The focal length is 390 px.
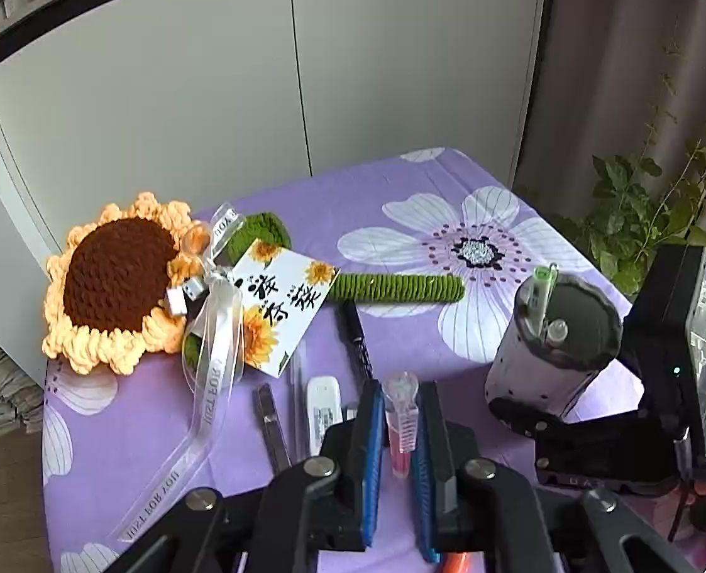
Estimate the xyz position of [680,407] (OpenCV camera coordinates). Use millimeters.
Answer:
(136, 52, 113)

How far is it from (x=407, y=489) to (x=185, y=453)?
6.52 inches

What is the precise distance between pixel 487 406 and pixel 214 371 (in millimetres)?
198

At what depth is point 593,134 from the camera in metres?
0.684

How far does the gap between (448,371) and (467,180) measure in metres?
0.281

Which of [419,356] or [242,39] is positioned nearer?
[419,356]

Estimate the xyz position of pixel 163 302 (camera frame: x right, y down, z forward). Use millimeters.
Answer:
(-169, 13, 312)

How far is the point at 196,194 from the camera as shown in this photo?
64.4cm

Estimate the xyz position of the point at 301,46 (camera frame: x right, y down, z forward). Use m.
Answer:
(-0.095, -0.387, 0.536)

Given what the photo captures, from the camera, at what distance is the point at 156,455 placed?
0.827 feet

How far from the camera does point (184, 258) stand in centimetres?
31.7

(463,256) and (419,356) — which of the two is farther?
(463,256)

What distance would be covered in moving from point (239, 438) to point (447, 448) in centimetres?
21.8

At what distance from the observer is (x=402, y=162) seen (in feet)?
1.649

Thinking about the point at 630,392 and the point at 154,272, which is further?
the point at 154,272

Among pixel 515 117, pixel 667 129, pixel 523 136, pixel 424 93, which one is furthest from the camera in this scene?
pixel 523 136

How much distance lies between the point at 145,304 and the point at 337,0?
0.530m

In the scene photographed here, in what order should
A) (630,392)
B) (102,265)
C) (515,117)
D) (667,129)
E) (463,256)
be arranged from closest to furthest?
(630,392) → (102,265) → (463,256) → (667,129) → (515,117)

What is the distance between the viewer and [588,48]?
59.0 centimetres

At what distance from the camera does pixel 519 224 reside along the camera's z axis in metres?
0.399

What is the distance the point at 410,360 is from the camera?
0.296 metres

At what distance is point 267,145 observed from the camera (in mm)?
640

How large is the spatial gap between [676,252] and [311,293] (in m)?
0.262
